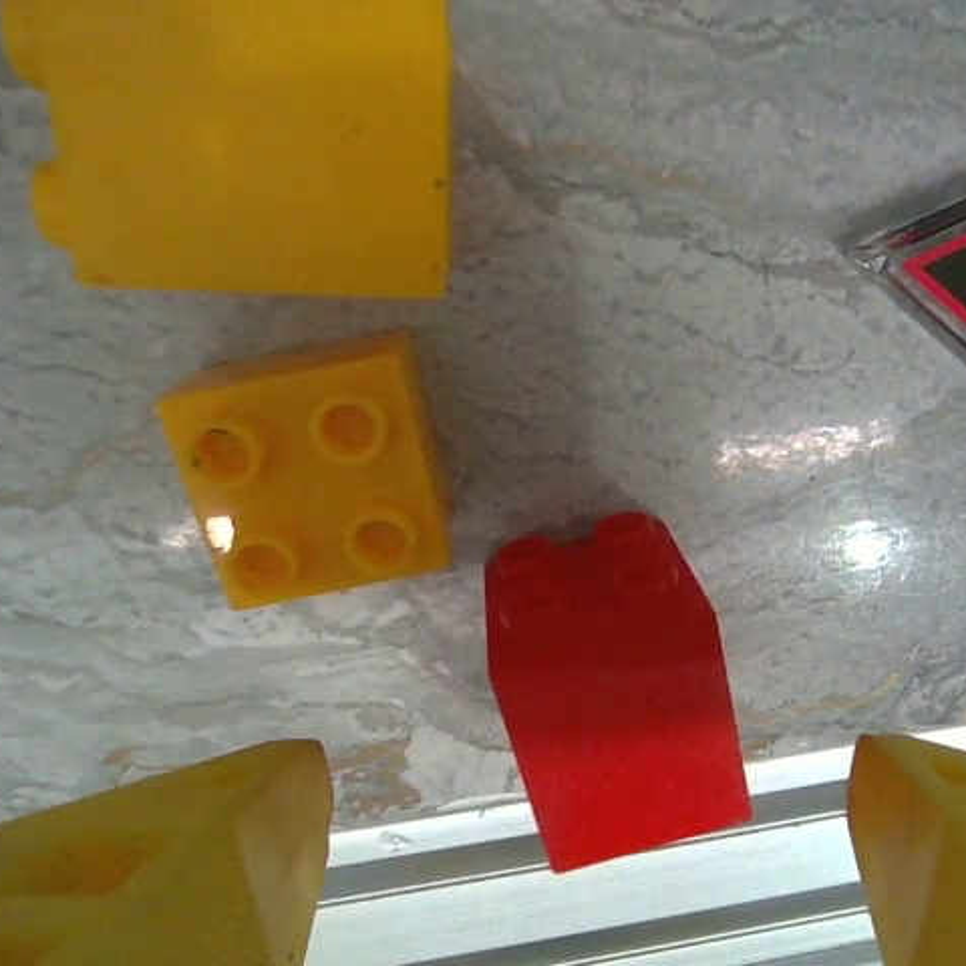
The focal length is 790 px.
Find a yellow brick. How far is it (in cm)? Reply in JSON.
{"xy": [254, 145], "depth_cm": 8.5}
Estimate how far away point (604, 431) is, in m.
0.127
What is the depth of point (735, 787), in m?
0.114
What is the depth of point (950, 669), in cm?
15.3
